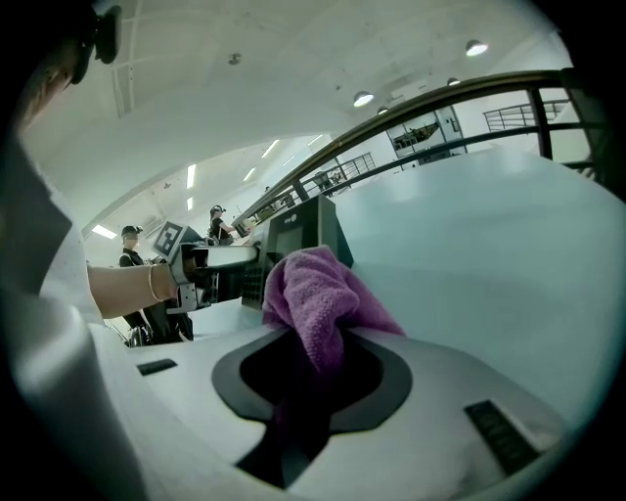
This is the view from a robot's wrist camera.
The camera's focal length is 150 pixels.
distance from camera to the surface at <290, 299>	93 millimeters
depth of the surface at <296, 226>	162 millimeters
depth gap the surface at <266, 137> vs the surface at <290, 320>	2430 millimeters
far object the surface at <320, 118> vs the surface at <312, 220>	the surface at <320, 118>
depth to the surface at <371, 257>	189 millimeters
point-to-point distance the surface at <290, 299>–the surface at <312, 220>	84 millimeters
